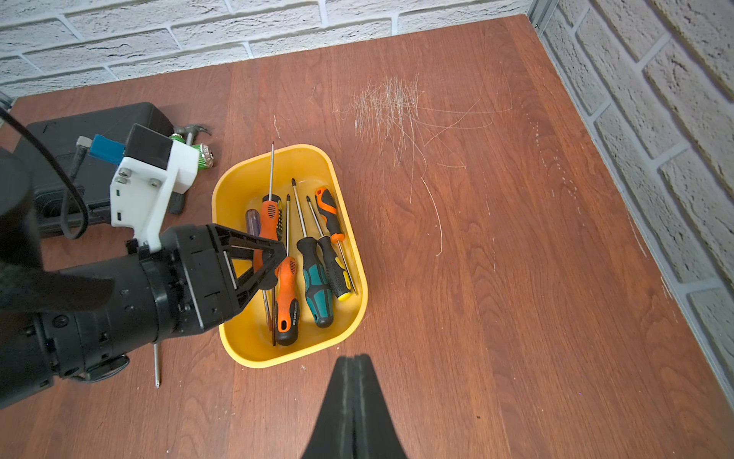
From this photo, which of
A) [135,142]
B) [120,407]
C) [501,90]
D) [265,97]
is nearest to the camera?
[135,142]

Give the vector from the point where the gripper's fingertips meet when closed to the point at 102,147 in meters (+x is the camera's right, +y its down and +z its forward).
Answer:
(-0.176, -0.102, 0.083)

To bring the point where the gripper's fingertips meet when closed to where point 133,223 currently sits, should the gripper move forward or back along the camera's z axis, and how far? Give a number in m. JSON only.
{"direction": "forward", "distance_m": 0.089}

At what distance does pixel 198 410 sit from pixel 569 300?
46.8cm

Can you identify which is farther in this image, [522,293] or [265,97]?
[265,97]

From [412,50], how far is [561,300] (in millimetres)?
478

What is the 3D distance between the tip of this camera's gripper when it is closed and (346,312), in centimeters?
23.1

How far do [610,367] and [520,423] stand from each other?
120 mm

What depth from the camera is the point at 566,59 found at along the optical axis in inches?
18.20

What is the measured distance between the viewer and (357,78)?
19.61 inches

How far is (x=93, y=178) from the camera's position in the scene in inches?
15.05

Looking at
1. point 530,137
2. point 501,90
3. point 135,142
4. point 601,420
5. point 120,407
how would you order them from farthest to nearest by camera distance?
point 501,90 > point 530,137 > point 120,407 > point 601,420 > point 135,142

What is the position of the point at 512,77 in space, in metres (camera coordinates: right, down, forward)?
(0.282, -0.248, 0.459)

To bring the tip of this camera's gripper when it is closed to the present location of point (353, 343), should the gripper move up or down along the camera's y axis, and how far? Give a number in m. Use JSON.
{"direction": "down", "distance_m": 0.084}

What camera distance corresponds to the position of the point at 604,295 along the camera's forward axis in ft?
1.036

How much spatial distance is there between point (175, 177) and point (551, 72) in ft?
1.950

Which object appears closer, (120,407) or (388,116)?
(120,407)

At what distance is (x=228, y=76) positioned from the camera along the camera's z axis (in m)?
0.540

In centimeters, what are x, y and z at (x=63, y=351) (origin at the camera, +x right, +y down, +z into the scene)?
(-15.2, 6.1, 13.4)

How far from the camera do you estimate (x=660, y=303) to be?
30.8 centimetres

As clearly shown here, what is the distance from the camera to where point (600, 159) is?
38.5cm

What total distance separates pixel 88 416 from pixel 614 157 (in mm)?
794

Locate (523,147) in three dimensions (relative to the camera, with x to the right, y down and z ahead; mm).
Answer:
(265, -115, 404)

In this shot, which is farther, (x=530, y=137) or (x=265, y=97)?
(x=265, y=97)

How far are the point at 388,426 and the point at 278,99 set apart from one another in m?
0.537

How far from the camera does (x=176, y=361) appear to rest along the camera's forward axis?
331mm

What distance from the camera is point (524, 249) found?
0.344m
